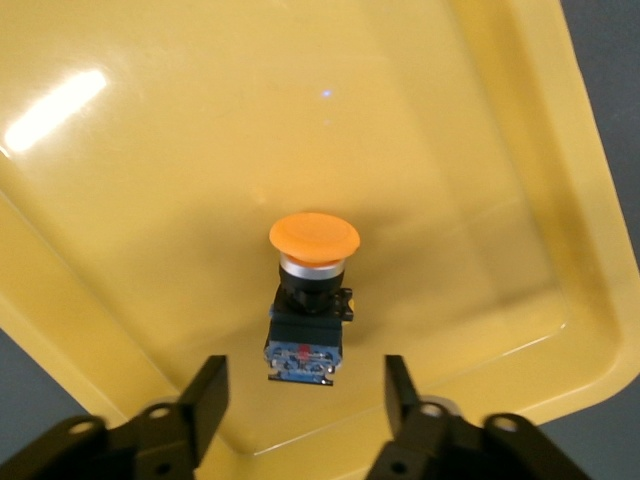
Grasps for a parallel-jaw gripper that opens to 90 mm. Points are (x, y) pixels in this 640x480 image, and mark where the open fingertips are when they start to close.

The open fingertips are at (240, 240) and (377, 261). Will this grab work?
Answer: Yes

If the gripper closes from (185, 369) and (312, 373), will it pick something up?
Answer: No

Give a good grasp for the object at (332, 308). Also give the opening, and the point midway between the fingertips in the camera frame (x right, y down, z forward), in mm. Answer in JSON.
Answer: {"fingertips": [[252, 285], [375, 298]], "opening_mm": 61, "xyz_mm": [-4, 25, 192]}

